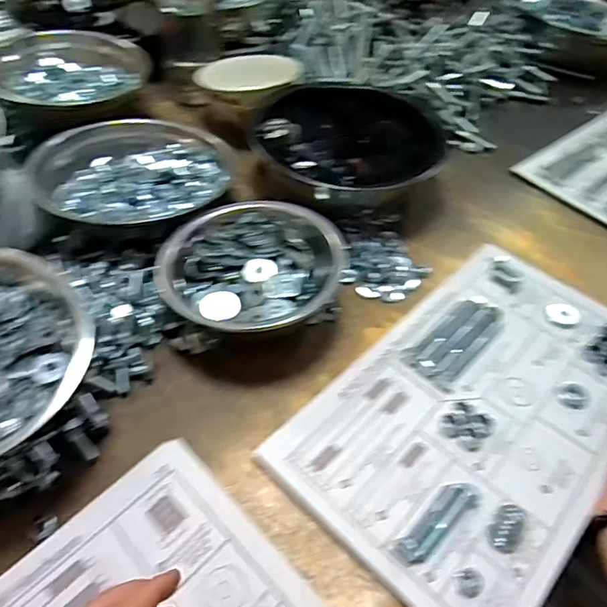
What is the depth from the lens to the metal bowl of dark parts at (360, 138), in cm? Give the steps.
Opposite edges: (249, 146), (447, 146)
Real span across the line of sight ~ 26.2 cm
Span in pixels = 447 - 249 = 198 px
Focal length ~ 520 px
Depth = focal length * real span / span in pixels = 520 * 26.2 / 198 = 68.8 cm
